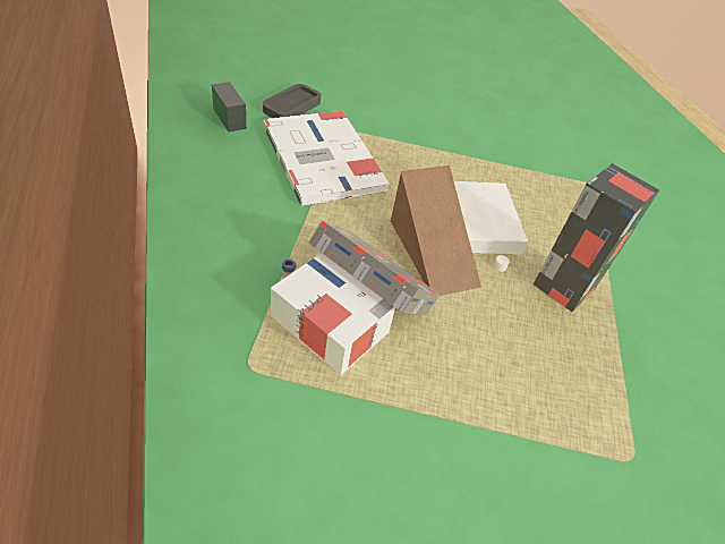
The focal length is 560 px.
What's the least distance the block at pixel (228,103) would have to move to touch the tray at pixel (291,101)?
4.5 centimetres

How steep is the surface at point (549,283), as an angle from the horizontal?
90 deg

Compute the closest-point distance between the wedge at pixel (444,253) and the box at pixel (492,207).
0.5 centimetres

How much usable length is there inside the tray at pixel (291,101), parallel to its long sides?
9.2 centimetres

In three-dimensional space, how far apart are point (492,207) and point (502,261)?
9.7 centimetres

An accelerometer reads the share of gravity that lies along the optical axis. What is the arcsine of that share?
47 deg

